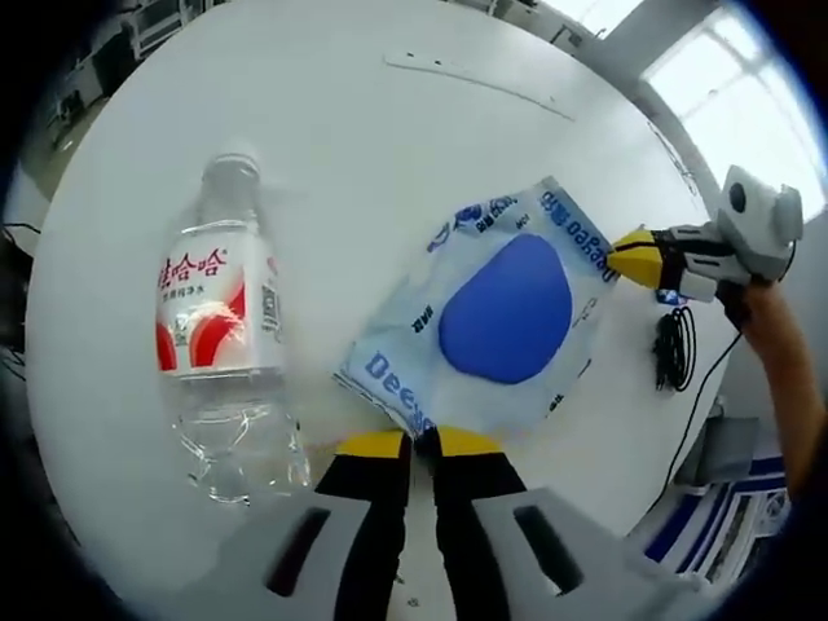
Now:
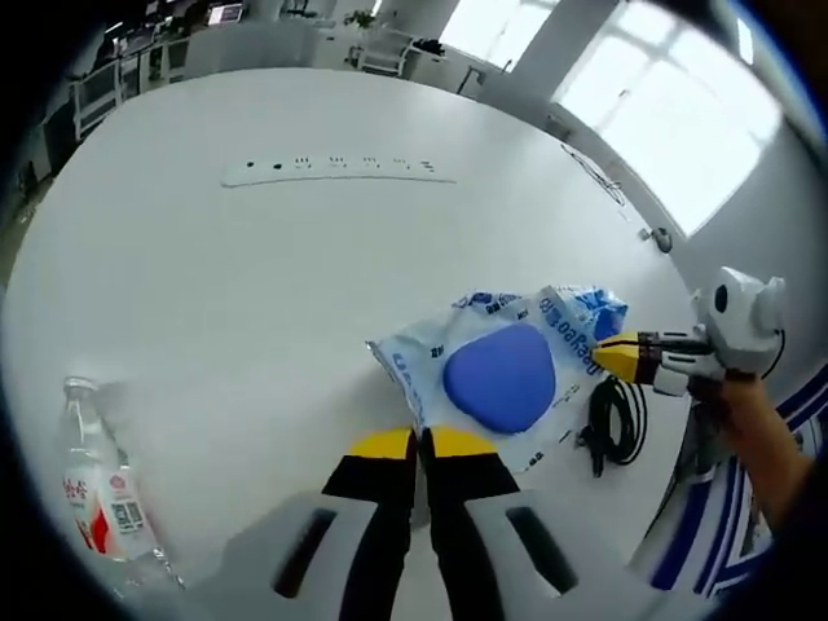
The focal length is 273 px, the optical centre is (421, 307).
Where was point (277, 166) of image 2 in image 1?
[436, 61]
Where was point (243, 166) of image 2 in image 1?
[403, 54]
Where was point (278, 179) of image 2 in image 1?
[432, 70]
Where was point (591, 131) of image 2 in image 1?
[676, 118]
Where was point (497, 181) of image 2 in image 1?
[601, 130]
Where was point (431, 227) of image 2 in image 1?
[561, 143]
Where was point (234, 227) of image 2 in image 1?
[406, 92]
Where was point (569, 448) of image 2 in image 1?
[645, 350]
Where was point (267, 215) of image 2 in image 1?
[435, 92]
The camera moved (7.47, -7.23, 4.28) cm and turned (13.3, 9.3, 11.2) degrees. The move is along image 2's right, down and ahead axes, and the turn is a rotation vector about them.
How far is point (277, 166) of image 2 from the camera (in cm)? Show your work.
In image 1: (436, 61)
Lens distortion: too large to triangulate
Depth by eye ≈ 23.5 cm
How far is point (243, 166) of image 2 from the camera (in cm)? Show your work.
In image 1: (403, 54)
Lens distortion: too large to triangulate
Depth by eye ≈ 21.8 cm
